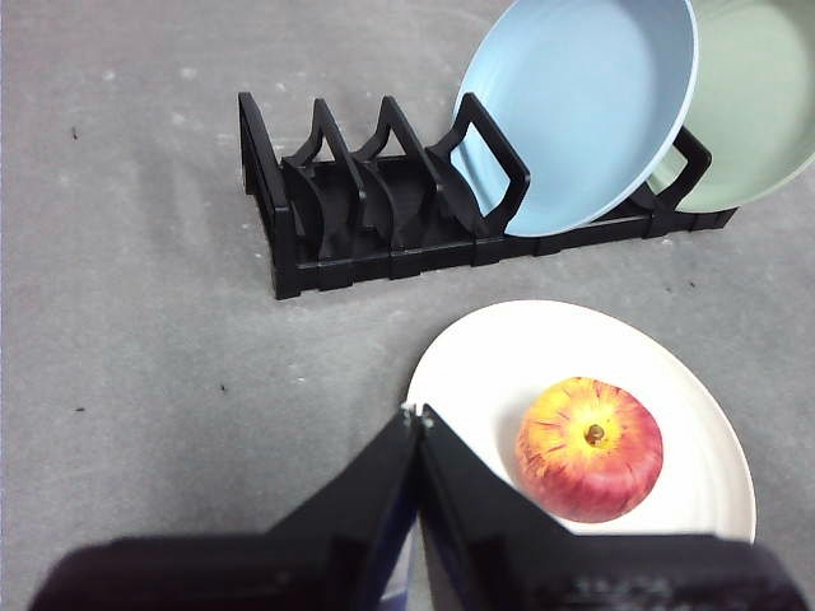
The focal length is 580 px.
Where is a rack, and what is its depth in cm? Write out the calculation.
Pixel: (417, 223)
Opposite edges: (473, 94), (500, 260)
Size in pixels = √((500 − 473)² + (260 − 94)²) = 168 px
True size ≈ 12.8 cm
Depth = focal length × true size / size in pixels = 580 × 12.8 / 168 = 44.2 cm
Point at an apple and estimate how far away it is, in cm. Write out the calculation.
Pixel: (590, 442)
Opposite edges: (565, 517), (613, 386)
Size in pixels = √((613 − 565)² + (517 − 386)²) = 140 px
True size ≈ 6.9 cm
Depth = focal length × true size / size in pixels = 580 × 6.9 / 140 = 28.6 cm
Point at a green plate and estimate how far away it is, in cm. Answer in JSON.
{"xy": [751, 115], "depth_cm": 46.7}
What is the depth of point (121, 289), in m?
0.364
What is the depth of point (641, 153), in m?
0.373
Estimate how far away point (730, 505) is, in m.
0.326
